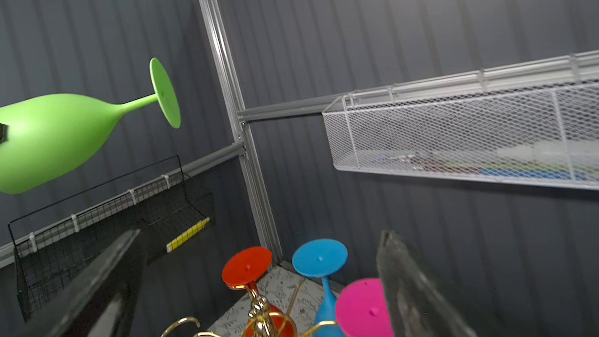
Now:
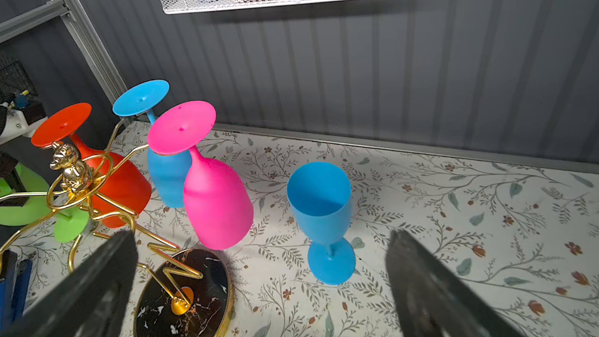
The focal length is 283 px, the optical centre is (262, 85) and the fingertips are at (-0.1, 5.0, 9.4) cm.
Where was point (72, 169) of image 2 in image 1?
[264, 325]
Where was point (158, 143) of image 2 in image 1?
[349, 326]
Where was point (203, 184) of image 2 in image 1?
out of view
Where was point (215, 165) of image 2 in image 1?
out of view
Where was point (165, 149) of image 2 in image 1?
[357, 335]
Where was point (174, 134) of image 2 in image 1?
[365, 318]
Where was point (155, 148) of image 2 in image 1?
[346, 330]
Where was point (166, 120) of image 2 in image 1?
[353, 297]
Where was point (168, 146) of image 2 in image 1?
[360, 332]
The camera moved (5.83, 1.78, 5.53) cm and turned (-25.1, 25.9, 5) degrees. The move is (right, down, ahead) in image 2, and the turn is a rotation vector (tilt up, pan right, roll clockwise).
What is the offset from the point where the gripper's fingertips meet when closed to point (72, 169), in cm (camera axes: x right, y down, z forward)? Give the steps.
In image 1: (264, 325)
Lens distortion: small
Without the rotation = (264, 325) rotated by (25.1, -25.9, -5) degrees = (154, 175)
Shift in x = 154 - 72 = 82 px
Pixels from centre = 154 - 262 = -108 px
Depth = (focal length · move right - pixels from centre · move ahead) / shift = (283 · 5.83 - (-108) · 5.53) / 82 = (1649.89 - (-597.24)) / 82 = 2247.13 / 82 = 27.4 cm
Right of the camera ≈ -18.3 cm
Down from the camera ≈ 7.7 cm
From the fingertips = (right, down, depth) - fingertips = (-18.3, 7.7, 27.4) - (-0.1, 5.0, 9.4) = (-18.2, 2.7, 18.0) cm
Would the fingertips close on that exact spot? no
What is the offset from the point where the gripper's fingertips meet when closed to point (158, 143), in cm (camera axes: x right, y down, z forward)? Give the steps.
In image 1: (349, 326)
Lens distortion: small
Without the rotation = (349, 326) rotated by (25.1, -25.9, -5) degrees = (223, 156)
Shift in x = 223 - 158 = 65 px
Pixels from centre = 223 - 262 = -39 px
Depth = (focal length · move right - pixels from centre · move ahead) / shift = (283 · 5.83 - (-39) · 5.53) / 65 = (1649.89 - (-215.67)) / 65 = 1865.56 / 65 = 28.7 cm
Right of the camera ≈ -10.5 cm
Down from the camera ≈ 5.6 cm
From the fingertips = (right, down, depth) - fingertips = (-10.5, 5.6, 28.7) - (-0.1, 5.0, 9.4) = (-10.4, 0.6, 19.3) cm
Would the fingertips close on that exact spot? no
